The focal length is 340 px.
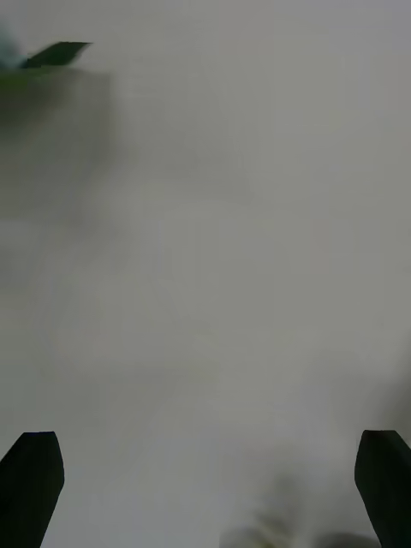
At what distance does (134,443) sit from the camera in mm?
238

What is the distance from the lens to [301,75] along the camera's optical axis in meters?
0.179

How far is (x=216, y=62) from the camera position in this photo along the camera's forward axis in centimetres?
18.3

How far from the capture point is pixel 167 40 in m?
0.185

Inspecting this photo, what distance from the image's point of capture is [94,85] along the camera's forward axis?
19.4 centimetres

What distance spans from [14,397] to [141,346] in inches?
4.27

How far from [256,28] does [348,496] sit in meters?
0.293

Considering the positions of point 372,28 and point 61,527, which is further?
point 61,527

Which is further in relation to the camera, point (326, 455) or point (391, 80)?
point (326, 455)

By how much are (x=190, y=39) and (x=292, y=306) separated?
0.162 metres

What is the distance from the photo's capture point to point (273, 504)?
0.765 ft

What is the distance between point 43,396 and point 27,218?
12.6 cm

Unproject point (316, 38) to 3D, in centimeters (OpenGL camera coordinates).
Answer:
(6.1, 12.5, -17.5)

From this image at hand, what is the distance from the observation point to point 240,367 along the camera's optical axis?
0.709ft

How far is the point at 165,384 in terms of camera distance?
225 mm

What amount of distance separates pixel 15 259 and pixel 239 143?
16.1 centimetres

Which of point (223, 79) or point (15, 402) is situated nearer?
point (223, 79)

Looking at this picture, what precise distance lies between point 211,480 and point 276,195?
19.9 centimetres

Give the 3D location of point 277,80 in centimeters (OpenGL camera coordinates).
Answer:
(4.2, 10.6, -18.1)

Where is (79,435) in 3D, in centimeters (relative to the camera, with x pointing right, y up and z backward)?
(-8.8, -11.6, -24.3)

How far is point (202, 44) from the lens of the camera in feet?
0.599
